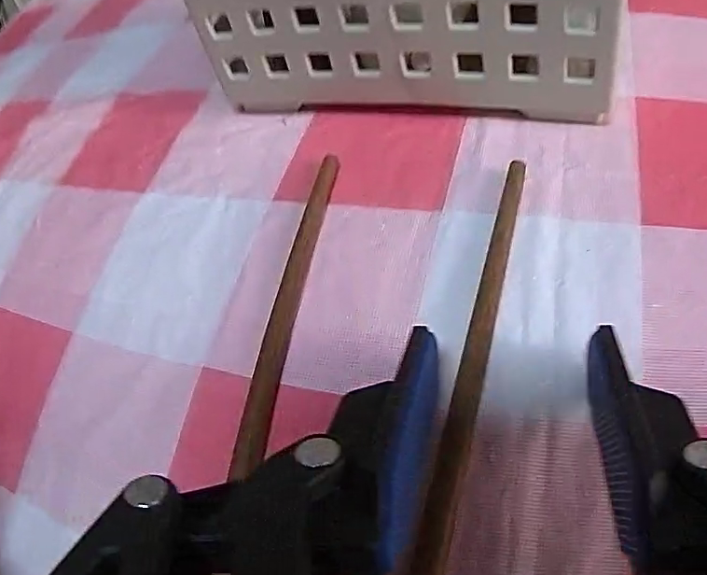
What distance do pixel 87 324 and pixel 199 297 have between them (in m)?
0.04

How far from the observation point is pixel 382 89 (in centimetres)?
18.2

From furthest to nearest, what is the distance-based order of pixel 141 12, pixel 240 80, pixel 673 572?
pixel 141 12 > pixel 240 80 > pixel 673 572

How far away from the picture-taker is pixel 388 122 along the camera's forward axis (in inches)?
7.47

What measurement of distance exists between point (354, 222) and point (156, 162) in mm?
93

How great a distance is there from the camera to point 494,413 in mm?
128

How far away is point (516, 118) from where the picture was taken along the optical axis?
0.578ft

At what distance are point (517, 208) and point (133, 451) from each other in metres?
0.13

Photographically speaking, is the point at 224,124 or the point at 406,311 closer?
the point at 406,311

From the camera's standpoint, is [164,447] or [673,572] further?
[164,447]

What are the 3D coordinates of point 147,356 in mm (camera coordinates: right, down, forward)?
(-62, 21, 163)

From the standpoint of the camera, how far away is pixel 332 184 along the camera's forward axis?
0.18 metres

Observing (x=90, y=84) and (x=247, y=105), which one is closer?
(x=247, y=105)

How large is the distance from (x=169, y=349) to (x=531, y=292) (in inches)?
4.06

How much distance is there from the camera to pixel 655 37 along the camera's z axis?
0.18 metres

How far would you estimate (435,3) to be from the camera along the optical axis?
146 mm

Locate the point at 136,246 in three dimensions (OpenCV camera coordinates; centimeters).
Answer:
(-7.6, -1.1, 18.9)

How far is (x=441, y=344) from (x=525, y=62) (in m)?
0.09

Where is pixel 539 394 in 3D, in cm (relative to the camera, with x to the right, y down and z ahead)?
(4.2, 2.6, 12.7)

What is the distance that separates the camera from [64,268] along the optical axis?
0.637ft

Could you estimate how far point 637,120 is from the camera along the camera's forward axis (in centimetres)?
16.4

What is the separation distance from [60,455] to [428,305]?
12.0 cm

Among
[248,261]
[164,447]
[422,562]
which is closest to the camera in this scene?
[422,562]
